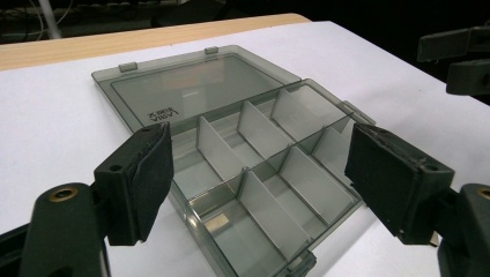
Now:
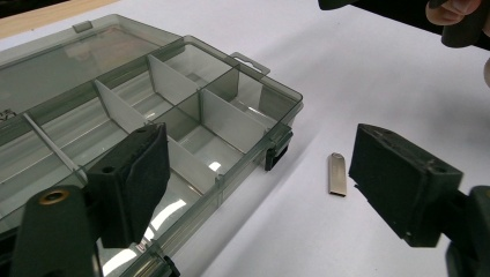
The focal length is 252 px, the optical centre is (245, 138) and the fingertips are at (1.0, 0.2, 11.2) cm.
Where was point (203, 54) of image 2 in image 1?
[319, 97]
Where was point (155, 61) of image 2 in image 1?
[287, 95]
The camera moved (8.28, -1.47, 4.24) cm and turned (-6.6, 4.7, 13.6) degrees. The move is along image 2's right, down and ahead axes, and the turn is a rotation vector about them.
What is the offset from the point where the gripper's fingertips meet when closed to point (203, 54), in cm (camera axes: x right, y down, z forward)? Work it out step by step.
Match in image 1: (319, 97)
Lens distortion: small
With the camera's turn undone = (319, 97) rotated by (6.6, -4.7, -13.6) degrees = (284, 54)
Disparity in x = 284 - 203 = 81 px
Pixels from centre = 284 - 245 = 39 px
Depth = (focal length * move right - pixels from centre * move ahead) / disparity = (252 * 8.28 - 39 * 4.24) / 81 = (2086.56 - 165.36) / 81 = 1921.2 / 81 = 23.7 cm
Right of the camera = (x - centre x) * depth / focal length = (203 - 245) * 23.7 / 252 = -3.9 cm
Down from the camera = (y - centre y) * depth / focal length = (54 - 138) * 23.7 / 252 = -7.9 cm
Offset = (right, down, depth) - fingertips = (-3.9, -7.9, 23.7) - (1.0, 0.2, 11.2) = (-4.9, -8.1, 12.5) cm
Would closing now pinch that exact spot? no
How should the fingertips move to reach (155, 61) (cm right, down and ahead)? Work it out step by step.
Match in image 1: (287, 95)
Lens distortion: small
With the camera's turn undone = (287, 95) rotated by (6.6, -4.7, -13.6) degrees = (252, 59)
Disparity in x = 252 - 155 = 97 px
Pixels from centre = 252 - 245 = 7 px
Depth = (focal length * move right - pixels from centre * move ahead) / disparity = (252 * 8.28 - 7 * 4.24) / 97 = (2086.56 - 29.68) / 97 = 2056.88 / 97 = 21.2 cm
Right of the camera = (x - centre x) * depth / focal length = (155 - 245) * 21.2 / 252 = -7.6 cm
Down from the camera = (y - centre y) * depth / focal length = (61 - 138) * 21.2 / 252 = -6.5 cm
Offset = (right, down, depth) - fingertips = (-7.6, -6.5, 21.2) - (1.0, 0.2, 11.2) = (-8.6, -6.7, 10.0) cm
Would closing now pinch that exact spot? no
